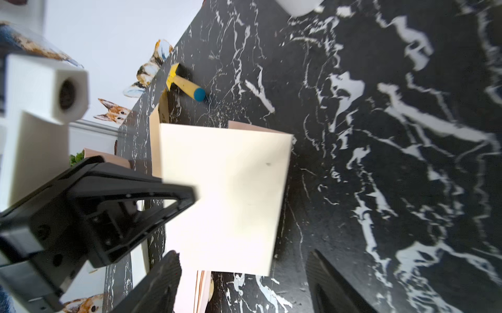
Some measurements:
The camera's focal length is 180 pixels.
Along the gripper's pointing direction, the paper at (234, 163) lies ahead of the fingertips by 0.066 m.
The side-to-side move that centers the gripper on the paper at (234, 163) is 0.009 m left.
